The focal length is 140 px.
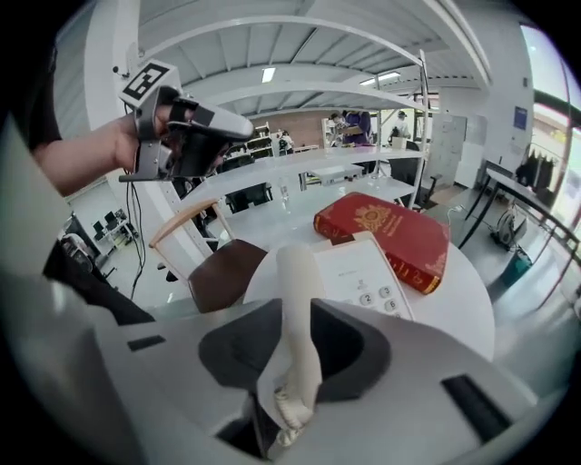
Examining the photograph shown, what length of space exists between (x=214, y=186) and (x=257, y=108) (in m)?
0.668

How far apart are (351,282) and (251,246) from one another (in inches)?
23.91

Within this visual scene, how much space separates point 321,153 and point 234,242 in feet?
2.911

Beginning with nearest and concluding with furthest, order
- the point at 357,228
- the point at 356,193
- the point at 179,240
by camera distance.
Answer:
the point at 357,228
the point at 356,193
the point at 179,240

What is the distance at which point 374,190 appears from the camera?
3.875 ft

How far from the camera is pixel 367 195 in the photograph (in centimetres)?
35.1

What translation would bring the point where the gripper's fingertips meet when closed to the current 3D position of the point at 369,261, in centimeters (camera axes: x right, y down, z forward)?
(11.6, -0.8, 7.7)

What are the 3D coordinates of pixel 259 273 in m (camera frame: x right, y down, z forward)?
(-0.072, 0.085, 0.256)

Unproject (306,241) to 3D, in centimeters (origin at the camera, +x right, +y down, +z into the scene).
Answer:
(2.6, 2.5, 32.8)

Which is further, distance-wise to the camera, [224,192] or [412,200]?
[412,200]

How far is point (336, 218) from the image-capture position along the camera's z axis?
29.5 cm

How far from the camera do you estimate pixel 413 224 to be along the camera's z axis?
241 mm

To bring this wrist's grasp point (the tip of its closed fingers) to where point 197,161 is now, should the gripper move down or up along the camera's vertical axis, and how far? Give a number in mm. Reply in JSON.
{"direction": "up", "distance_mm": 154}

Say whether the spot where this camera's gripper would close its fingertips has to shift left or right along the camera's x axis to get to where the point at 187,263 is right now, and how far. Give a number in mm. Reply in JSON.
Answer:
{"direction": "left", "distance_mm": 589}

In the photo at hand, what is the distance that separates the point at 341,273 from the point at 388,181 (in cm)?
161.2

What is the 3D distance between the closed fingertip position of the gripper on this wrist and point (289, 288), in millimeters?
37

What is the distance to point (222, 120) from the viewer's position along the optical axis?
4.76 inches

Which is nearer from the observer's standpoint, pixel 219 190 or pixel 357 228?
pixel 357 228

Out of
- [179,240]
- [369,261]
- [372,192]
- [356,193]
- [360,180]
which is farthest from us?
[360,180]

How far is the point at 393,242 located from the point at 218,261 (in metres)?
0.738

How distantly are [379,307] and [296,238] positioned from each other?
237 millimetres

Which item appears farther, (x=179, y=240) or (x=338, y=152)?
(x=338, y=152)

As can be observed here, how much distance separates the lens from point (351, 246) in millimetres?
203

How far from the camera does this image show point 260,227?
104.1 centimetres

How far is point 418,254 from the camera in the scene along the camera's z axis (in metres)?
0.184

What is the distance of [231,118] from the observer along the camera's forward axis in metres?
0.126

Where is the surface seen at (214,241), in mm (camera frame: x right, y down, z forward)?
(-638, 82, 977)
